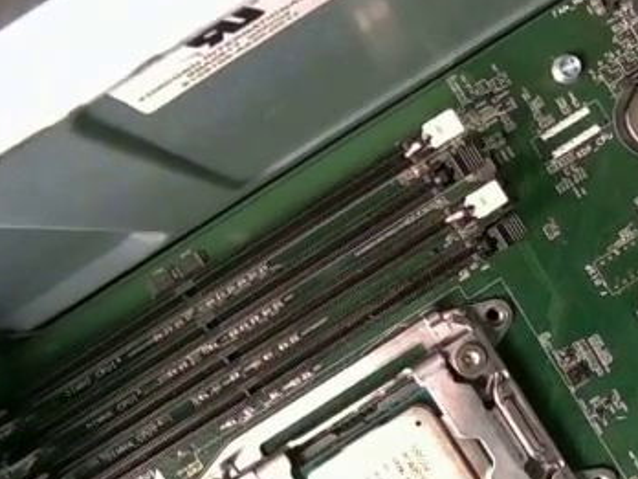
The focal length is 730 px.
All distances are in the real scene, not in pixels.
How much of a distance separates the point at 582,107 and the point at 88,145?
142 millimetres

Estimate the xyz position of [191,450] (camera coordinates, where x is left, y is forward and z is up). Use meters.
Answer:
(0.034, 0.200, -0.058)

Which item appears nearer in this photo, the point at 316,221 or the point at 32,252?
the point at 32,252

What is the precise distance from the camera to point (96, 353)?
7.91 inches

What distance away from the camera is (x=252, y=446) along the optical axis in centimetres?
19.8

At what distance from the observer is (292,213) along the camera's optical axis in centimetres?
19.7

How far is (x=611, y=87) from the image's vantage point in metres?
0.192

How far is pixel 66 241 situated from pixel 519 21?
0.414 ft

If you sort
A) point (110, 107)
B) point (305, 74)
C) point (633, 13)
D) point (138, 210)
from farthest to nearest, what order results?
point (633, 13) > point (138, 210) > point (305, 74) > point (110, 107)

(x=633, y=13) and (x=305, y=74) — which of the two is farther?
(x=633, y=13)

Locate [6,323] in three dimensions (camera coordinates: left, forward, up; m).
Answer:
(0.082, 0.199, -0.022)

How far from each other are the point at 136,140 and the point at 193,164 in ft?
0.108

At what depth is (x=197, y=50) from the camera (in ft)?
0.285

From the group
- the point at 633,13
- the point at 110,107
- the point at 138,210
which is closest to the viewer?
the point at 110,107

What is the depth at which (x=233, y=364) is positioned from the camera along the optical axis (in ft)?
0.648

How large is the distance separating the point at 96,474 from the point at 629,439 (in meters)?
0.147

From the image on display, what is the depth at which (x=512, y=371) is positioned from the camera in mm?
194

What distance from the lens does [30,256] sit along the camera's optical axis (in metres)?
0.149

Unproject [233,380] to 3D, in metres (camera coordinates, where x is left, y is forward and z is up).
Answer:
(0.023, 0.198, -0.038)

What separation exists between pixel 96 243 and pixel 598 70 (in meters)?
0.137

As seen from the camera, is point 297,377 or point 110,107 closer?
point 110,107

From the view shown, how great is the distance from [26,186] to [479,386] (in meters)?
0.131

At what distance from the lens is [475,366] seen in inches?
7.44
